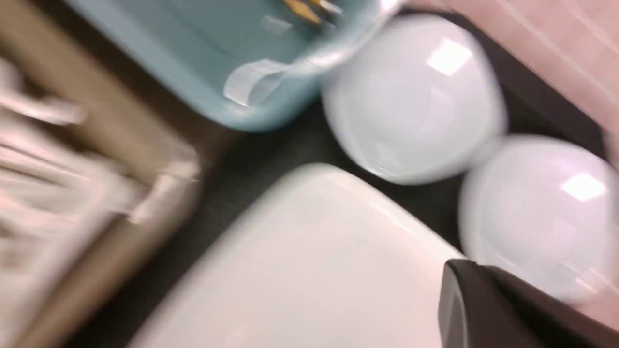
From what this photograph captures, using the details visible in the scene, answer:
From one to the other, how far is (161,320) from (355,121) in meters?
0.19

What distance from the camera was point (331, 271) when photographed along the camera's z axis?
30.4 cm

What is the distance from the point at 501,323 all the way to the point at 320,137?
0.793 ft

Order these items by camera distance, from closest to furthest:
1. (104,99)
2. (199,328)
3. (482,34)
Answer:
(104,99)
(199,328)
(482,34)

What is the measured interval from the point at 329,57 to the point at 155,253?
16.5 cm

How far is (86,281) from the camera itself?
0.26 meters

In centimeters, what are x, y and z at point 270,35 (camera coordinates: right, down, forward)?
(-3.0, -10.6, 32.2)

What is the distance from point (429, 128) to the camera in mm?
328

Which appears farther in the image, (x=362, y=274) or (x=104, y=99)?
(x=362, y=274)

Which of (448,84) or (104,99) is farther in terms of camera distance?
(448,84)

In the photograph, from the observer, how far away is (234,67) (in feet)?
1.02

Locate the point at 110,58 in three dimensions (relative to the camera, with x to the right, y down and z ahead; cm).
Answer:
(-13.5, -8.2, 29.5)

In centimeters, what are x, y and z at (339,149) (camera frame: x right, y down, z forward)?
(2.0, -2.2, 31.9)

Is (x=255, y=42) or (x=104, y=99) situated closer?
(x=104, y=99)

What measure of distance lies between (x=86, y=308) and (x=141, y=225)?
58mm

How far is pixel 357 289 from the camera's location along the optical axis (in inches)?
12.05

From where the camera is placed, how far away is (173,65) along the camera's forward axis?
230 millimetres

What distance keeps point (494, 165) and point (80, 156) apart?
29.2cm

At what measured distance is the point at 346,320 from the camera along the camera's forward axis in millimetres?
301

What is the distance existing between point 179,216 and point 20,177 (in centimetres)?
9.2

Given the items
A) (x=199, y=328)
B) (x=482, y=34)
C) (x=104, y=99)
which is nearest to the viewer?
(x=104, y=99)

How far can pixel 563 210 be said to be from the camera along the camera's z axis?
348 mm

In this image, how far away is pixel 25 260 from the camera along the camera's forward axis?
9.57 inches
